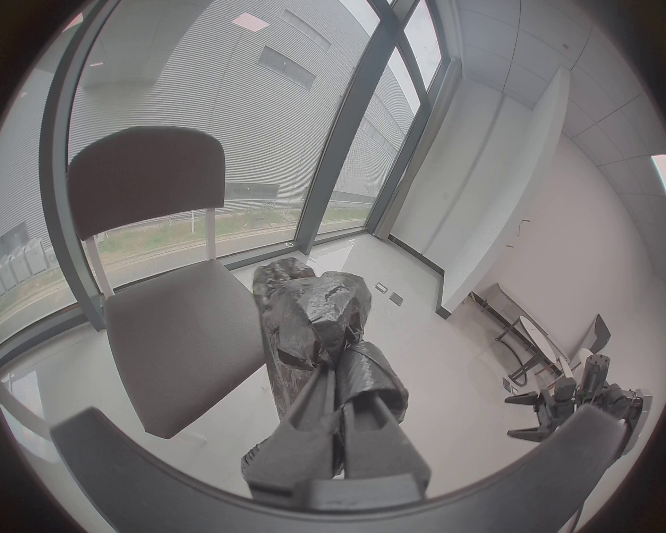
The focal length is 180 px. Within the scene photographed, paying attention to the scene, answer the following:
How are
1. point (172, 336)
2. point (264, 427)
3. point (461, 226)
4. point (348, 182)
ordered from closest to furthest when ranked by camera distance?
point (172, 336), point (264, 427), point (348, 182), point (461, 226)

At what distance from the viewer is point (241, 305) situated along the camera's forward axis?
1.396ft

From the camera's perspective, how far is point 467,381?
3.311ft

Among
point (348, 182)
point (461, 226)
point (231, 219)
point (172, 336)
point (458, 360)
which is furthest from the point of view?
point (461, 226)

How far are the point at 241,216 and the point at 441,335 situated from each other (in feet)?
5.887

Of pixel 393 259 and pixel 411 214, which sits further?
pixel 411 214

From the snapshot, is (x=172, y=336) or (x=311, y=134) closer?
(x=172, y=336)

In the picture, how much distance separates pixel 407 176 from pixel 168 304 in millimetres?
2736

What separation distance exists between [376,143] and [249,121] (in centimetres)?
138.6

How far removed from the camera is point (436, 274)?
251.2 cm

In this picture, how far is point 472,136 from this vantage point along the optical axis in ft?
5.696

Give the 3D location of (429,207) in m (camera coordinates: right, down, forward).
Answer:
(1.457, -0.901, 2.404)

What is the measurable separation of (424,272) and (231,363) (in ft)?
8.362

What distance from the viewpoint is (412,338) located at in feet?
3.958

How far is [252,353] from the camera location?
1.108 feet

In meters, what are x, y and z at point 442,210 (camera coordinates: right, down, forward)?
(1.627, -0.844, 2.324)

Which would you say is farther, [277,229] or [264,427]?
[277,229]

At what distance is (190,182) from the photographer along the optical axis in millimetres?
335

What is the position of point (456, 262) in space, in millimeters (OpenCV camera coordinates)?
(1663, -75, 2111)

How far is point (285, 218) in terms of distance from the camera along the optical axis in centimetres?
134.2

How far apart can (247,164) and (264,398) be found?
3.705 ft

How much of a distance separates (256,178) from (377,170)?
158.3 cm

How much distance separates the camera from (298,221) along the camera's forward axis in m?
1.484
